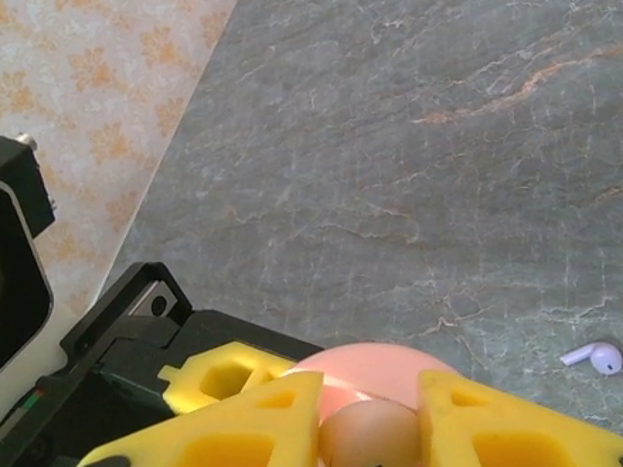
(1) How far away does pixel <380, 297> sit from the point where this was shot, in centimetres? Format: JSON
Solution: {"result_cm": 41.0}
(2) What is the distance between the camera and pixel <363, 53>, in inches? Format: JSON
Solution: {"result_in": 20.3}
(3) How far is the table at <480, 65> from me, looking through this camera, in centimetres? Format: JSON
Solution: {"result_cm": 41.6}
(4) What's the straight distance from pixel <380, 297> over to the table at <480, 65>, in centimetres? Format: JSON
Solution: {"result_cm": 19.7}
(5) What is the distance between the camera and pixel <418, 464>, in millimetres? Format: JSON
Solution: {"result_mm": 92}
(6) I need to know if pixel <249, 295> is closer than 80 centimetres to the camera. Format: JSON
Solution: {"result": true}
